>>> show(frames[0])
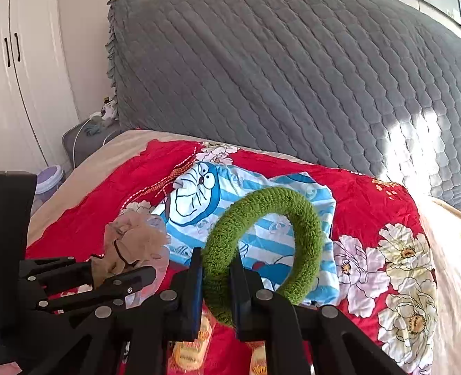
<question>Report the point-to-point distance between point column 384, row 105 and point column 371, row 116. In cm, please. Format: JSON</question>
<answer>{"answer_cm": 6.3}</answer>
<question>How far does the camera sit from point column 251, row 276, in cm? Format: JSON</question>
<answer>{"answer_cm": 9.2}</answer>
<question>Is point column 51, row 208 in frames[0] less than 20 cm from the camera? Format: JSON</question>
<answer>{"answer": false}</answer>
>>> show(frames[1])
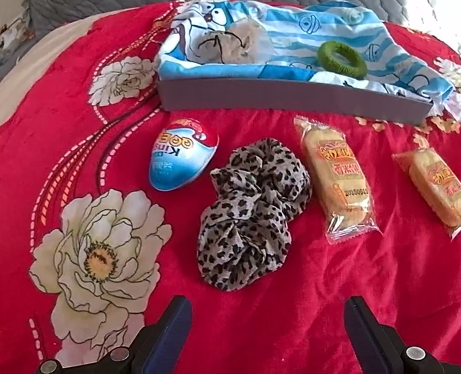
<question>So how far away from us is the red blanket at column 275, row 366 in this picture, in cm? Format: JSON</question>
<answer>{"answer_cm": 13.6}</answer>
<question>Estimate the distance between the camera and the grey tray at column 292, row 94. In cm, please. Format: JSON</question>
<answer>{"answer_cm": 24.9}</answer>
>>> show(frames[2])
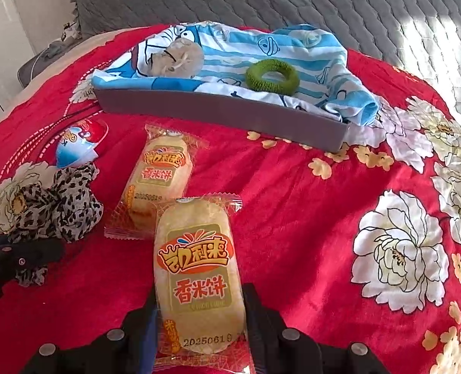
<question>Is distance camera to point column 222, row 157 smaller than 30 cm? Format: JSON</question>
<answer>{"answer": true}</answer>
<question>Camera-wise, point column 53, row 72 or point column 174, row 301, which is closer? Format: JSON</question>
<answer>{"answer": "point column 174, row 301"}</answer>
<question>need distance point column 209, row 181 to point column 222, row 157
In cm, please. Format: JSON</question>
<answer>{"answer_cm": 3.1}</answer>
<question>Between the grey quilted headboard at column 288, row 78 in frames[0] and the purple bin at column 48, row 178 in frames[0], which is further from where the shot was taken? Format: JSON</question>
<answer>{"answer": "purple bin"}</answer>
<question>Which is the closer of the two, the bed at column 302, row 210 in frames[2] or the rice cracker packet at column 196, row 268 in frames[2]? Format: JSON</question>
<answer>{"answer": "rice cracker packet"}</answer>
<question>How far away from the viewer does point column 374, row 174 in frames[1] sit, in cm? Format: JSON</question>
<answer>{"answer_cm": 21.5}</answer>
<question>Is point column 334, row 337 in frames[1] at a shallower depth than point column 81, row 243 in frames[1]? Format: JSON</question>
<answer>{"answer": true}</answer>
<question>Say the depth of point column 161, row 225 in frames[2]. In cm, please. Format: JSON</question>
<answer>{"answer_cm": 11.4}</answer>
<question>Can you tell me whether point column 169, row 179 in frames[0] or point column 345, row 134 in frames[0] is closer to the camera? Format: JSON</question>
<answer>{"answer": "point column 169, row 179 in frames[0]"}</answer>
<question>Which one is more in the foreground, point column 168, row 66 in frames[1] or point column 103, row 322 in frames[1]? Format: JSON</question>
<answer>{"answer": "point column 103, row 322 in frames[1]"}</answer>
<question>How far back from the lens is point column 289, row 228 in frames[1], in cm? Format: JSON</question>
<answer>{"answer_cm": 18.8}</answer>
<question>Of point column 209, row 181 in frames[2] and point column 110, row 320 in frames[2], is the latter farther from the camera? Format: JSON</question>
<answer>{"answer": false}</answer>
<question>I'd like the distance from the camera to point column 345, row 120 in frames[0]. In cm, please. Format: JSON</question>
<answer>{"answer_cm": 56.5}</answer>
